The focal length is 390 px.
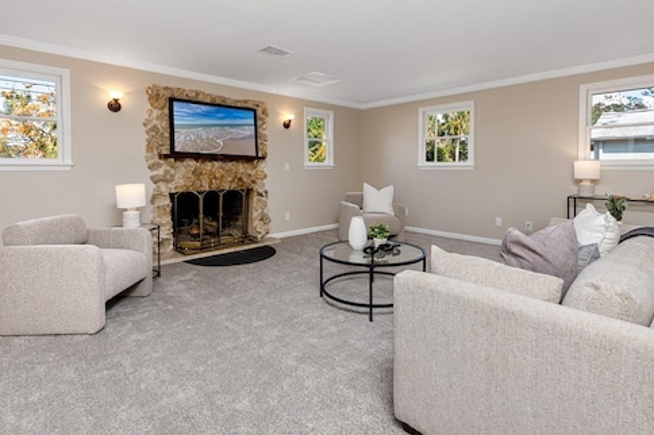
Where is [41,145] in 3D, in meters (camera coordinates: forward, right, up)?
(4.15, -3.02, 0.77)

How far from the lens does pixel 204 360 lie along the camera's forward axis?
236 centimetres

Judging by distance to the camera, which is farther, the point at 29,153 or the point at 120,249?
the point at 29,153

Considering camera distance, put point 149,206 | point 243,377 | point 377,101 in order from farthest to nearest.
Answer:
point 377,101
point 149,206
point 243,377

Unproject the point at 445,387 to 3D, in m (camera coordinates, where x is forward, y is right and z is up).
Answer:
(1.41, 0.43, -0.61)

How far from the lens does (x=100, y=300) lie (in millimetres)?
2733

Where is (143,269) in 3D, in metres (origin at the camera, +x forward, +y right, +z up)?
(3.40, -1.58, -0.45)

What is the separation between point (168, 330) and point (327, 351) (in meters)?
1.18

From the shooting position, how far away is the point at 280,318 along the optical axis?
298 centimetres

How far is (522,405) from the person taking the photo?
1203mm

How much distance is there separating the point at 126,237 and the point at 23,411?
5.92 feet

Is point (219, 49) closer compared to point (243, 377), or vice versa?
point (243, 377)

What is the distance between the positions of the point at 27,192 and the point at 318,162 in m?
4.13

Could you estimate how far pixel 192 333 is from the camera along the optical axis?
2741mm

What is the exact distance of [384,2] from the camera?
116 inches

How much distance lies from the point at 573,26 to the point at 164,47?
4.05 m

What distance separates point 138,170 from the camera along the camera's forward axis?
4812mm

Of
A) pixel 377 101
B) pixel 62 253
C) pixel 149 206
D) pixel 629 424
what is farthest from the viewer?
pixel 377 101

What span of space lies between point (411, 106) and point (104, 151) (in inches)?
187

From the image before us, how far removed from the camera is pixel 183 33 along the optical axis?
3671 millimetres

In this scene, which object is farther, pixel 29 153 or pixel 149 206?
pixel 149 206

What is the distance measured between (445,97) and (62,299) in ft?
18.7

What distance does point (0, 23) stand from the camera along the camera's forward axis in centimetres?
346
